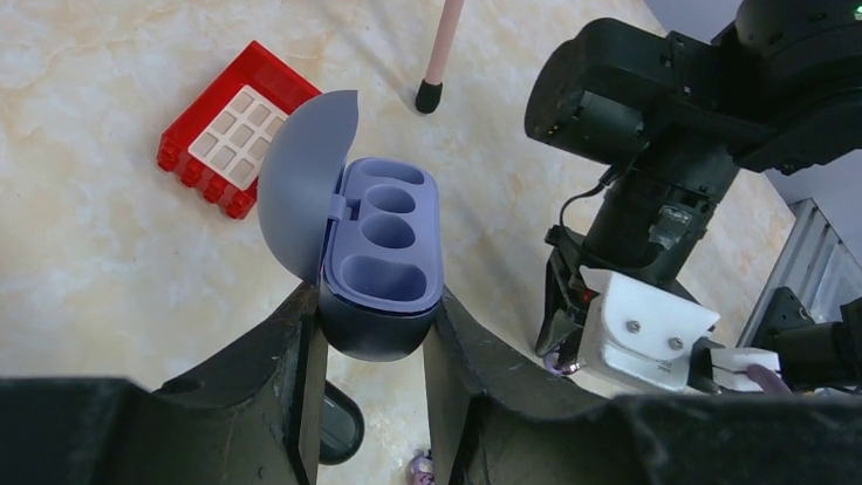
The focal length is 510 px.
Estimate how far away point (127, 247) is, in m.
0.286
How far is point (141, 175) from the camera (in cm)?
30.2
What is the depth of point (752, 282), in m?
0.579
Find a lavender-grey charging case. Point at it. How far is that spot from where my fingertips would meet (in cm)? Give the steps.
Where the fingertips would meet: at (373, 293), depth ≈ 14.9 cm
Lavender-grey charging case: at (346, 218), depth ≈ 12.1 cm
Ahead = object depth - fingertip depth = 12.1 - 14.9 = -2.8 cm
Right of the fingertips ≈ -0.7 cm
Down from the fingertips ≈ -2.1 cm
Straight-line distance = √(ahead² + right² + down²) = √((-2.8)² + (-0.7)² + (-2.1)²) = 3.6 cm
